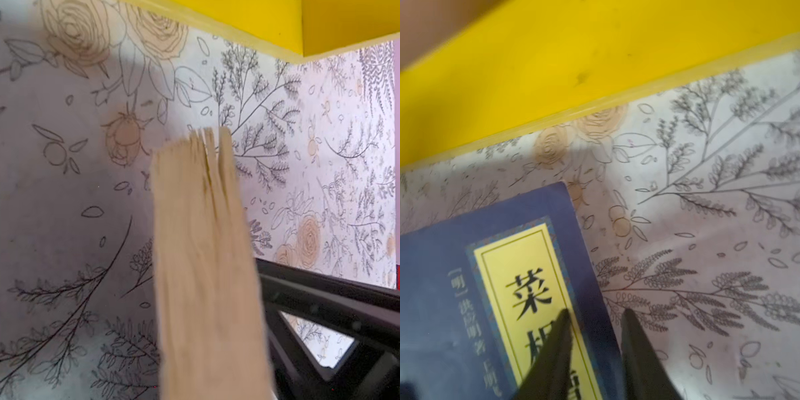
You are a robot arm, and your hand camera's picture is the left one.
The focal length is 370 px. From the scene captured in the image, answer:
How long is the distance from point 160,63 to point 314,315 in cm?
11.6

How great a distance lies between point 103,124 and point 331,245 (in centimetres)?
22.7

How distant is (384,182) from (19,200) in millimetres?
403

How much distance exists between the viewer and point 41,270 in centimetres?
12.6

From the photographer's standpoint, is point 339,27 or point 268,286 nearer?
point 268,286

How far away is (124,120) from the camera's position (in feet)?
0.500

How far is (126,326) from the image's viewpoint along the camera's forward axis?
0.151 meters

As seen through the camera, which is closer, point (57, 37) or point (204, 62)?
point (57, 37)

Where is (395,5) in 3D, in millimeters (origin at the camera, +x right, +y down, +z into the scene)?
(105, -97, 203)

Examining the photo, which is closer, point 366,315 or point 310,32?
point 366,315

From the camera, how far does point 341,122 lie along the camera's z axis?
0.321 metres

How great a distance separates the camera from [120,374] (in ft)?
0.485

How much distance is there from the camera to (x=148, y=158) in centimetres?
16.1

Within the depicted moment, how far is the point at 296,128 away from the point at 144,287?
0.158m

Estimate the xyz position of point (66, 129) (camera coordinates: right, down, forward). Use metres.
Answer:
(-0.046, -0.022, 0.134)

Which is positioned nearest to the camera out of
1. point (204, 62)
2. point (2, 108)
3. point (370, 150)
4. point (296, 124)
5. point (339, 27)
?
point (2, 108)

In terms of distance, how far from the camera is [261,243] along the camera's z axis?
225 mm

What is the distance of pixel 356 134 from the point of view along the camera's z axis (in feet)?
1.142

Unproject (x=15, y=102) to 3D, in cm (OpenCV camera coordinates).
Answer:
(-5.7, -2.8, 12.2)

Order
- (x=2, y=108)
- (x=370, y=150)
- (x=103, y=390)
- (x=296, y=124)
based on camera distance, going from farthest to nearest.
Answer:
(x=370, y=150), (x=296, y=124), (x=103, y=390), (x=2, y=108)

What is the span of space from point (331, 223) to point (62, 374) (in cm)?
24.0

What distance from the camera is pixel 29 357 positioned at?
12.2 cm

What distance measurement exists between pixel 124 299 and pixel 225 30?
130mm
